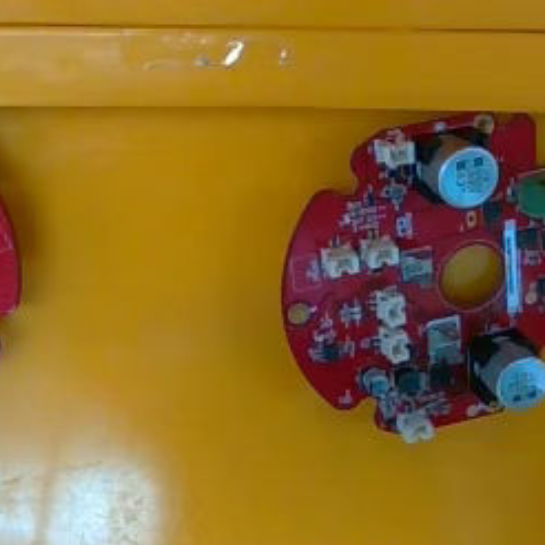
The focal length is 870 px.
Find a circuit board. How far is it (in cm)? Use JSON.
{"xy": [342, 284], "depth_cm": 23.2}
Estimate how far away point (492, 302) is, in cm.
24.5
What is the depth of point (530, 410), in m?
0.265
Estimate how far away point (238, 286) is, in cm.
24.7
